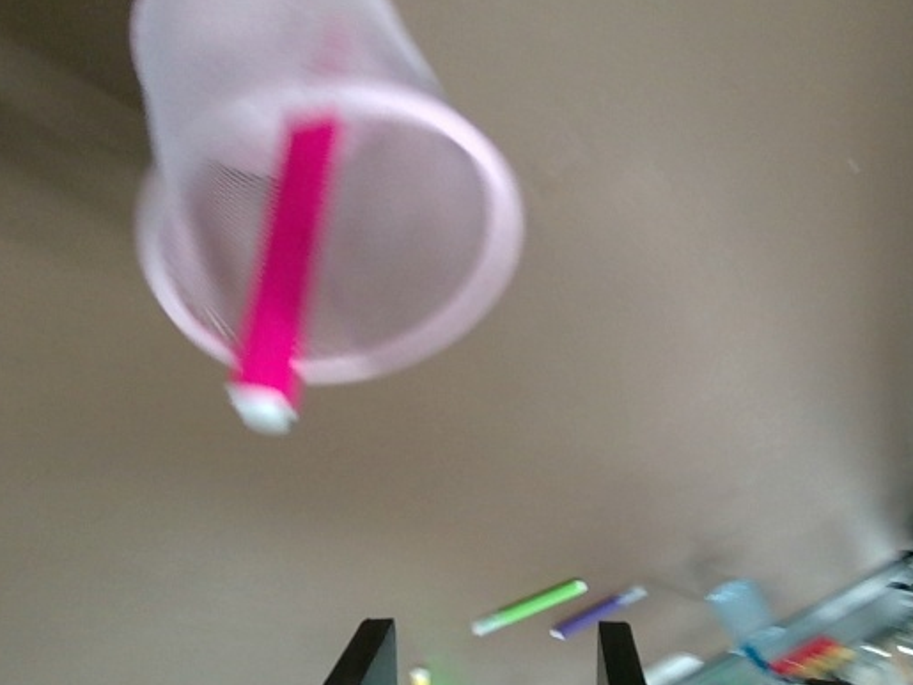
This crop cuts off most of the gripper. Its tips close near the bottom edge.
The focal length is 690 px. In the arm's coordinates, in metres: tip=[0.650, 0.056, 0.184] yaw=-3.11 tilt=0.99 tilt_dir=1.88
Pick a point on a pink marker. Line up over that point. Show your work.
Pink marker: at (263, 382)
Going straight down, the gripper lands at: (377, 352)
Error right in the image ≈ -0.030 m
Error up in the image ≈ 0.022 m (measured parallel to the ground, though from here the point appears below the landing spot)
Image right, in the arm's axes = (cos(yaw), sin(yaw)) = (cos(-3.11), sin(-3.11)) = (-1.000, -0.032)
Image up, in the arm's axes = (-sin(yaw), cos(yaw)) = (0.032, -1.000)
Move = error right · image right + error up · image up = -0.030 · (-1.000, -0.032) + 0.022 · (0.032, -1.000) = (0.031, -0.021) m
Goal = tip + move = (0.650, 0.056) + (0.031, -0.021) = (0.681, 0.035) m
Length of the move = √(0.031² + (-0.021)²) = 0.037 m
Lined up to begin with (within 0.02 m)? 0.037 ≥ 0.02, so no
